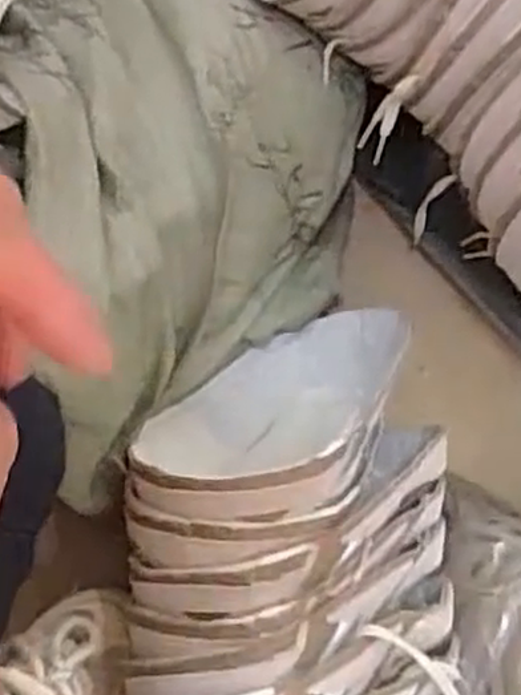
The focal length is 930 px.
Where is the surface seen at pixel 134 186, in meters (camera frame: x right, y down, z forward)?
(-0.072, -0.092, 0.544)

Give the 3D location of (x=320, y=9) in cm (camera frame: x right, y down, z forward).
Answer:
(3.9, -21.5, 60.6)

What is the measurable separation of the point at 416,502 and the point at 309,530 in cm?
9.7

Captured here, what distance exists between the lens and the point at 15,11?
1.953 feet

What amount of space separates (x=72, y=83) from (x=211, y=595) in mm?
309

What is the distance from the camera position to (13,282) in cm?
19.8

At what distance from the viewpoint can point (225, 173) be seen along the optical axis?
22.00 inches

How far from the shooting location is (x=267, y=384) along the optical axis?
2.241ft

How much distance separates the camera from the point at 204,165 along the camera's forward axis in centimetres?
55.2

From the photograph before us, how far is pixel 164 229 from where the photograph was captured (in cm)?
54.9

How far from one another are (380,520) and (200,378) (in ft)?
0.502

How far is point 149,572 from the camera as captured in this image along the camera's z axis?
562 mm

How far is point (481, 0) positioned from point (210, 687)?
432 millimetres

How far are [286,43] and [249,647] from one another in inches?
14.75

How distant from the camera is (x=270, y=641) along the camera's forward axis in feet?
1.724

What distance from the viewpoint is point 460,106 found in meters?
0.606

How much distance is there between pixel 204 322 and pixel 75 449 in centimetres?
11.7

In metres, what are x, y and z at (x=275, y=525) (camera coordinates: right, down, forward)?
(0.009, 0.104, 0.541)
